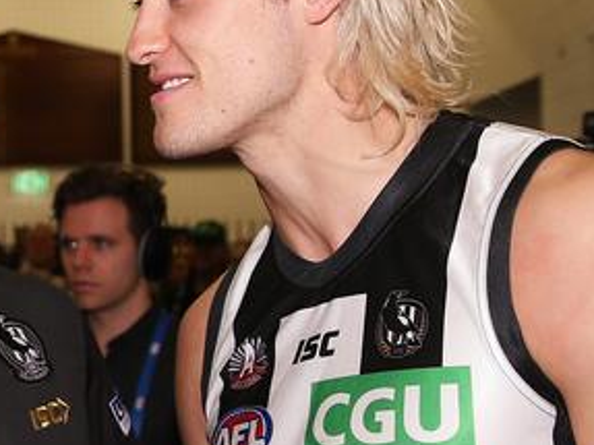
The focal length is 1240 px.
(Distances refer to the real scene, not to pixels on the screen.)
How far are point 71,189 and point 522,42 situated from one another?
5.04m

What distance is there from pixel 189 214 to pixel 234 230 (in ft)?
1.34

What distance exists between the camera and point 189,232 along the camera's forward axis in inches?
246

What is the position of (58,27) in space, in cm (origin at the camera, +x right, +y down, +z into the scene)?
(-207, -170, 1066)

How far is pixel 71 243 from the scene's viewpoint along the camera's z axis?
4223 mm

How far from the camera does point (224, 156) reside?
10475 millimetres

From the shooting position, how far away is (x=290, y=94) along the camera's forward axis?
1.79 metres

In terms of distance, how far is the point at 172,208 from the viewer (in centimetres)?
1029

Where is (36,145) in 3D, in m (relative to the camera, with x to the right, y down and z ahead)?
(-2.25, -0.66, 10.57)

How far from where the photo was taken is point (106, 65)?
1078cm

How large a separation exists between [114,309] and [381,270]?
8.38 ft

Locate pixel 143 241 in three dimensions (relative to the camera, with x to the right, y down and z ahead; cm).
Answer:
(-52, 6, 419)

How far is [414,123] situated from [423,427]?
46 cm

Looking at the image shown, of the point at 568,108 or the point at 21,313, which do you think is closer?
the point at 21,313

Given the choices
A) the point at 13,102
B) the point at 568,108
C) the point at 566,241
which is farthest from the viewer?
the point at 13,102

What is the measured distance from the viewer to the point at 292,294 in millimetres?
1765

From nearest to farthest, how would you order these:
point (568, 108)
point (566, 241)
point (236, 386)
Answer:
1. point (566, 241)
2. point (236, 386)
3. point (568, 108)

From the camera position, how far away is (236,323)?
183 centimetres

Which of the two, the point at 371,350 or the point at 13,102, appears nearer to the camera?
the point at 371,350

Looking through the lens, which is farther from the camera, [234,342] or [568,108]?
[568,108]

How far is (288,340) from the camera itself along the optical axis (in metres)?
1.72

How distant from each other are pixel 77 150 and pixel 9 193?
715mm

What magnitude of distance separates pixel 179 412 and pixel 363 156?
55 cm
